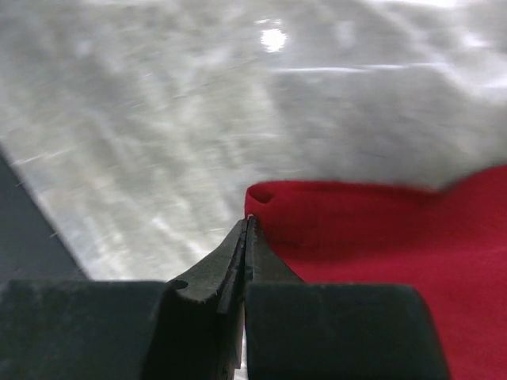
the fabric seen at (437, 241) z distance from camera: 4.9 inches
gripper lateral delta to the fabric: 3.1 inches right
